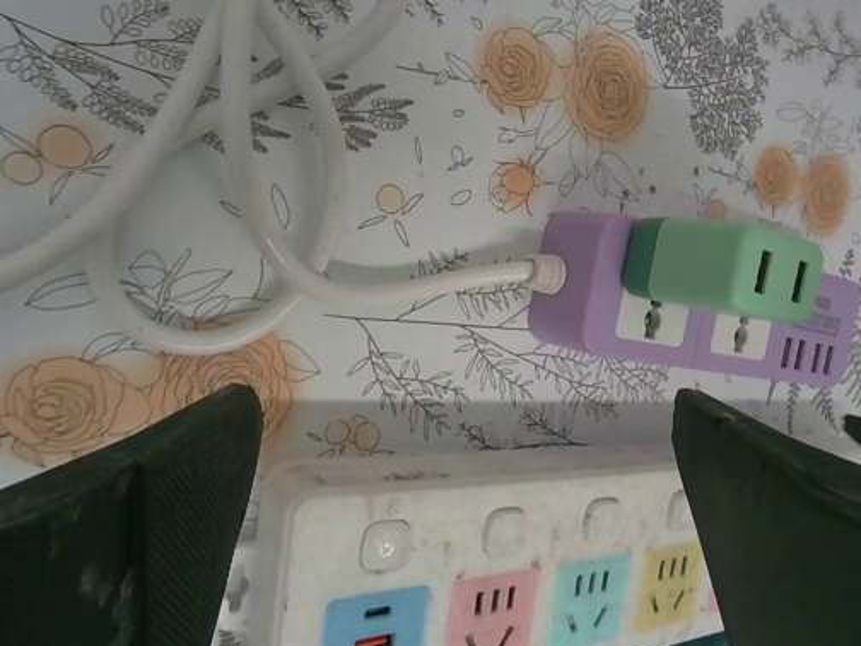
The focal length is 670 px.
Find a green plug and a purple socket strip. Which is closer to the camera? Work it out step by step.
Green plug: pixel (747, 270), depth ≈ 18.8 cm
Purple socket strip: pixel (591, 315), depth ≈ 22.1 cm
Compare the depths: 18.8 < 22.1
Answer: green plug
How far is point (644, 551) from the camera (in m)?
0.251
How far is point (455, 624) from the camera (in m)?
0.212
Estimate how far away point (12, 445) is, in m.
0.171
